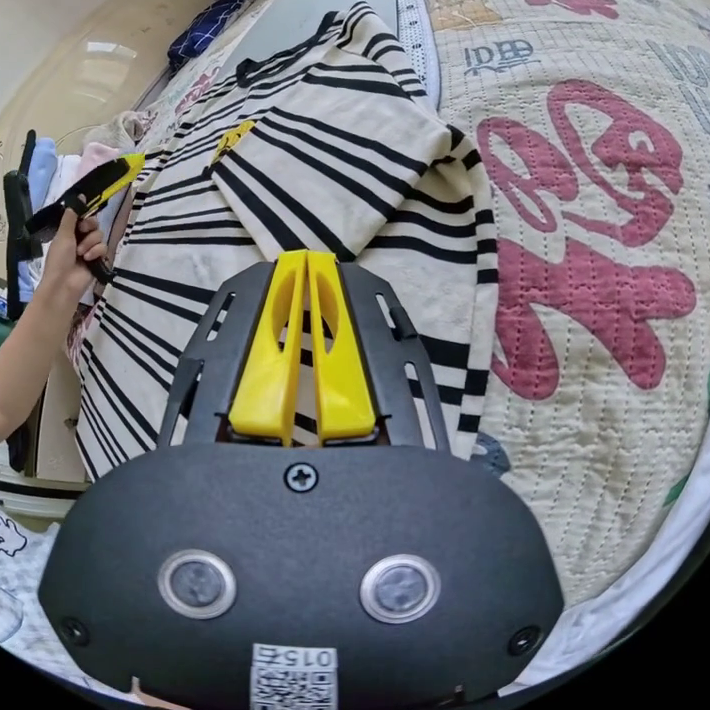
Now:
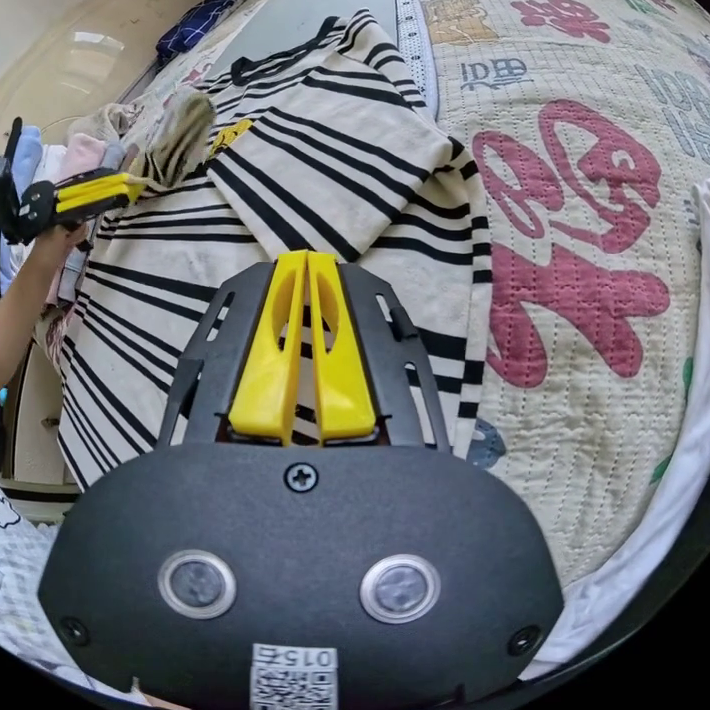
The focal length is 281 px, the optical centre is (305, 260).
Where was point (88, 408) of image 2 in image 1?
[103, 408]
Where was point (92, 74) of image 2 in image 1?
[106, 83]
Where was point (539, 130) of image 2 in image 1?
[548, 113]
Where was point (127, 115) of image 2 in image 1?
[142, 122]
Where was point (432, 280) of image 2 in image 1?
[432, 281]
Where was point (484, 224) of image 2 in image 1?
[489, 218]
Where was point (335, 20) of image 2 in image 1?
[334, 15]
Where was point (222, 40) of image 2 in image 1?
[230, 43]
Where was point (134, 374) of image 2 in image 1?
[144, 376]
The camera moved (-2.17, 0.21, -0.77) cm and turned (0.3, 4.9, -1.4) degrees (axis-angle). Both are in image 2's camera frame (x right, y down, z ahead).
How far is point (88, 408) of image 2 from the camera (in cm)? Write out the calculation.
Match in image 1: (103, 408)
Lens distortion: too large to triangulate
Depth ≈ 31.1 cm
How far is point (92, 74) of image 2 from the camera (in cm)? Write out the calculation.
Match in image 1: (106, 83)
Lens distortion: too large to triangulate
Depth ≈ 105.0 cm
